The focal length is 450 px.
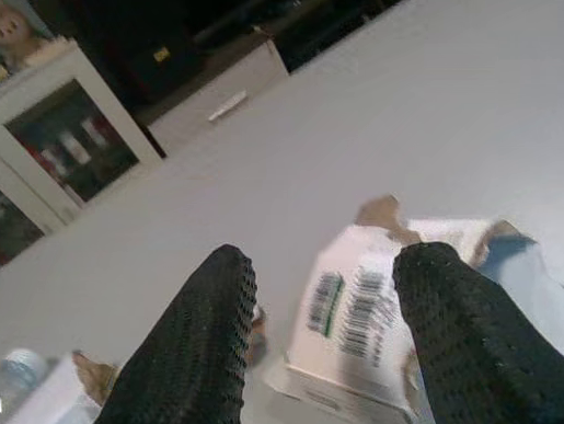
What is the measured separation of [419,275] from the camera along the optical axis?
9.1 cm

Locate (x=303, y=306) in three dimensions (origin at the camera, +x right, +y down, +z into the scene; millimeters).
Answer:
(10, 42, 198)

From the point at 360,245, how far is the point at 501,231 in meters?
0.060

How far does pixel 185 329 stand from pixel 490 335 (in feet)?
0.153

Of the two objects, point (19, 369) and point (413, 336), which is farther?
point (19, 369)

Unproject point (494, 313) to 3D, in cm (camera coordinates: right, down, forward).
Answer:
(3.4, 1.6, 6.9)

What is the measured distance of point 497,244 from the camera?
6.51 inches

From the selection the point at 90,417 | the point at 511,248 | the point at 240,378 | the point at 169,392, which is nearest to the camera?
the point at 169,392

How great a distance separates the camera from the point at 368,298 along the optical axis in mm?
177

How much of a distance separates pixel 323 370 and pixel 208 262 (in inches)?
4.18

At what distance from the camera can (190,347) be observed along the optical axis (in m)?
0.067

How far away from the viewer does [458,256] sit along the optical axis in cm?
8.9

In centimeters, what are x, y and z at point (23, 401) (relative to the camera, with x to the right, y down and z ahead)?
(-17.6, 12.9, 29.9)

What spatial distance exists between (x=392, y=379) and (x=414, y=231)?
6.5 cm

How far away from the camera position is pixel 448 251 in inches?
3.58

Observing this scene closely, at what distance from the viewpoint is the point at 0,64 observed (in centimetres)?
144.7

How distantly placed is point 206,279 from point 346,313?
0.108m

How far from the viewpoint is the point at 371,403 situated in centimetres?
16.1

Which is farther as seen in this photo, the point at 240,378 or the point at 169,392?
the point at 240,378

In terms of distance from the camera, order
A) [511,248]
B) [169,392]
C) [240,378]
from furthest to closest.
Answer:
[511,248]
[240,378]
[169,392]

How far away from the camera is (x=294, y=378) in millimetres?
194

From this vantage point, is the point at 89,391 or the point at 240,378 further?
the point at 89,391

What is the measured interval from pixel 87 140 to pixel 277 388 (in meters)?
1.347
